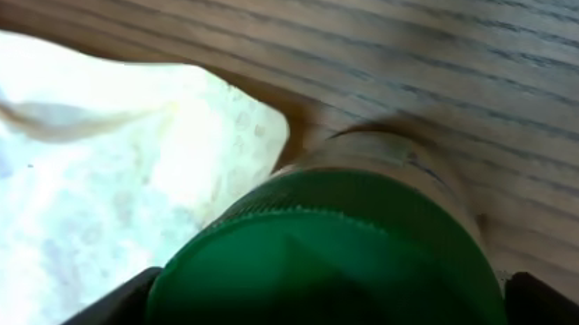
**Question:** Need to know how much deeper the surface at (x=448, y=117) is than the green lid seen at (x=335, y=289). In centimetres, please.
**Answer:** Measured from the camera, the surface at (x=448, y=117) sits behind the green lid seen at (x=335, y=289) by 6.9cm.

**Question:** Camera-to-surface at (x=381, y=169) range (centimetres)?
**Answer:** The depth of the surface at (x=381, y=169) is 9.6cm.

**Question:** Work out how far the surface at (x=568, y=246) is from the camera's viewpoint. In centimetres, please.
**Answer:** The distance from the camera to the surface at (x=568, y=246) is 13.5cm.

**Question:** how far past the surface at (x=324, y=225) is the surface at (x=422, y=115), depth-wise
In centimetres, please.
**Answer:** The depth of the surface at (x=422, y=115) minus the depth of the surface at (x=324, y=225) comes out to 7.3cm.

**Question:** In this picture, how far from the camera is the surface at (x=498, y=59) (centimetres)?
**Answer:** The camera's distance to the surface at (x=498, y=59) comes out to 13.0cm.

